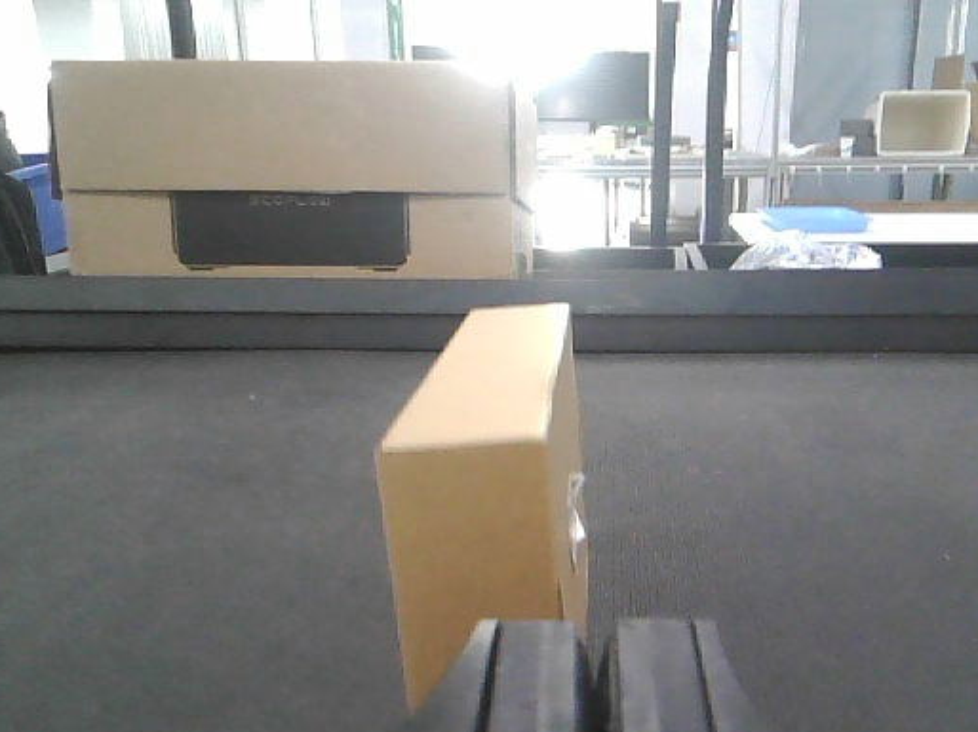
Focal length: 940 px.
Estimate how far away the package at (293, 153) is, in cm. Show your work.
Actual span ≈ 20.9 cm
Edge pixels: (293, 63), (293, 274)
Span in pixels = 274 − 63 = 211 px
Depth = focal length × actual span ÷ span in pixels = 940 × 20.9 ÷ 211 = 93.1 cm
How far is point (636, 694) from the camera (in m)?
0.100
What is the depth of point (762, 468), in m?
0.677
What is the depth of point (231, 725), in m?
0.399
